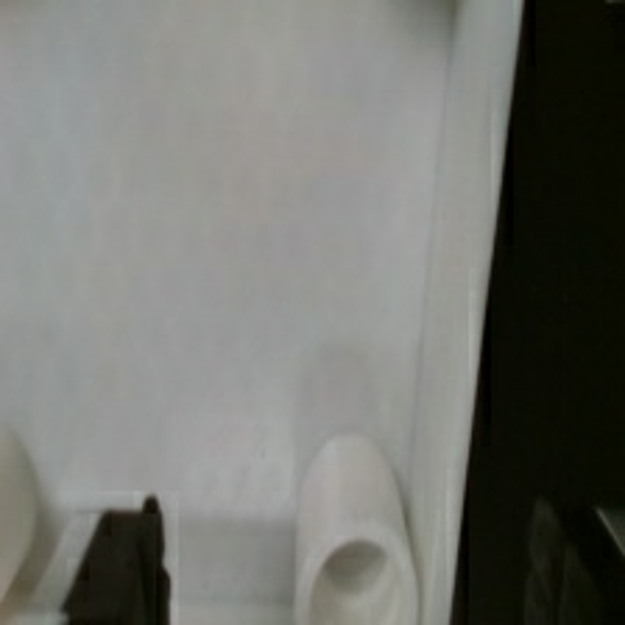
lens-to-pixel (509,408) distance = 14 centimeters
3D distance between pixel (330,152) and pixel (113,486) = 9 centimeters
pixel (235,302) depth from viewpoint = 13 centimeters
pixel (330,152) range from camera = 12 centimeters
